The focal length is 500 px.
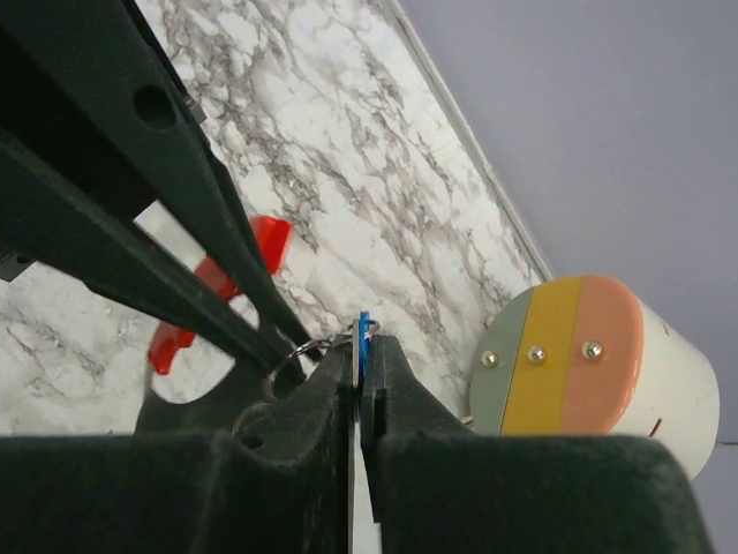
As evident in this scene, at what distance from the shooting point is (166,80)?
0.11 metres

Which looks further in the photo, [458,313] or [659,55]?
[458,313]

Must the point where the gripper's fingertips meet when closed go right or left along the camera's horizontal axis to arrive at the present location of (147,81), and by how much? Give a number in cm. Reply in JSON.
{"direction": "left", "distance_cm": 4.6}

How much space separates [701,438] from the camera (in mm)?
523

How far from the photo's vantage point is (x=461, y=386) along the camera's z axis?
683 mm

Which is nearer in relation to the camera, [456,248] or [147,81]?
[147,81]

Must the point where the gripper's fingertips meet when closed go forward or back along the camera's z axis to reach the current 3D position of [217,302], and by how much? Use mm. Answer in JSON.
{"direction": "back", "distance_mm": 22}

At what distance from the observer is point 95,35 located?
0.10 metres

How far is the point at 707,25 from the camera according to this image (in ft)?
1.73

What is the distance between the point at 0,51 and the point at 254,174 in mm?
508

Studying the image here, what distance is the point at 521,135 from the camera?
2.479ft

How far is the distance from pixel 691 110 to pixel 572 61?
16.0cm

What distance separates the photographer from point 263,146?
607mm

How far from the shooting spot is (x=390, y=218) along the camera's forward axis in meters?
0.68

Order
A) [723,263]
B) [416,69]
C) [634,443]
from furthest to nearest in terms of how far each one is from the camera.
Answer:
[416,69] > [723,263] > [634,443]

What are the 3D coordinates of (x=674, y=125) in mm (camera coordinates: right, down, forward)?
(376, -187, 597)

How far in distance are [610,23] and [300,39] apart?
15.43 inches

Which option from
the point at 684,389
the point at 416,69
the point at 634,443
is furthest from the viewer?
the point at 416,69

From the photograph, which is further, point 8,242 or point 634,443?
point 8,242

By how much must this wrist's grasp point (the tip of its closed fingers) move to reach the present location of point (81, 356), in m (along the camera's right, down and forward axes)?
(-0.264, 0.053, 0.318)

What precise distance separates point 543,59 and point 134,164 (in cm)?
69.1

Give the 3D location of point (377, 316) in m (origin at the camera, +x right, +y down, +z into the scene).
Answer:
(0.012, 0.051, 0.638)

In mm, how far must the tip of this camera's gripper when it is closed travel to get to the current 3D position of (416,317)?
526

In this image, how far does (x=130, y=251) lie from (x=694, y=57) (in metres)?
0.65

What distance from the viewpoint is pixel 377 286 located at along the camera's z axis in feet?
2.13

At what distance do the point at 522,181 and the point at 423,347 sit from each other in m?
0.33

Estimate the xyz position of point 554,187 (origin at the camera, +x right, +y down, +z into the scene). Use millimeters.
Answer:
(286, -138, 761)
